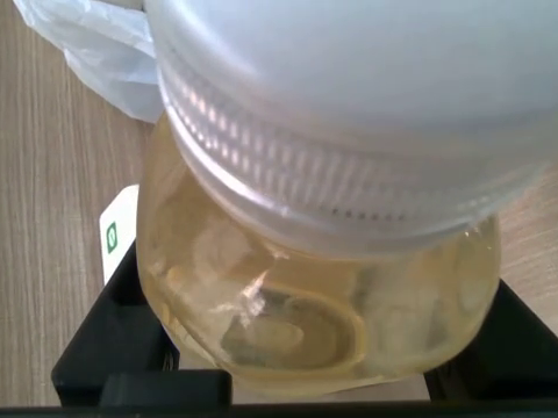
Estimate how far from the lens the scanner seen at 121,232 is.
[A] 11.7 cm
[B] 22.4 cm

B

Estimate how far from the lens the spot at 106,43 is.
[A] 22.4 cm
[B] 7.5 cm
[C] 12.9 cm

A

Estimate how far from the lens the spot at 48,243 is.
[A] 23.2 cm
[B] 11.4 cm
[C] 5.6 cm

A

